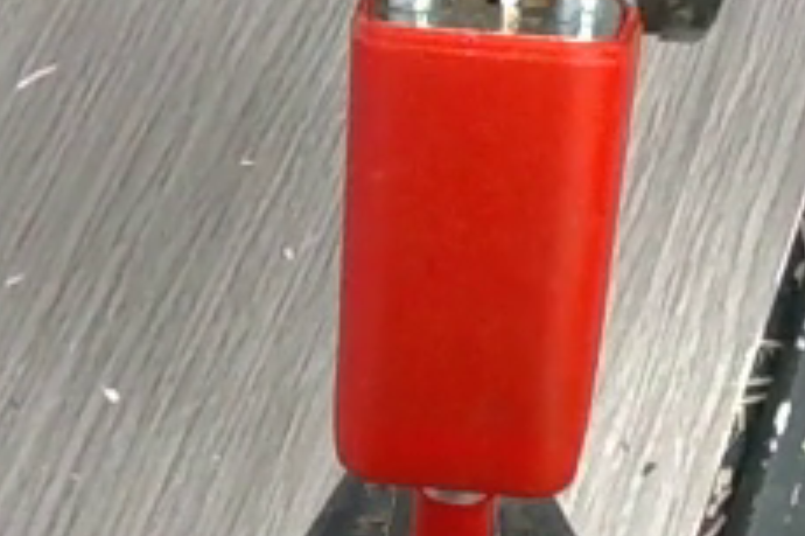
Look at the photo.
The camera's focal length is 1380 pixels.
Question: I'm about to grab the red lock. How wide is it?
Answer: ~1.6 cm.

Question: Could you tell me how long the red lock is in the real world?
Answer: ~3.0 cm.

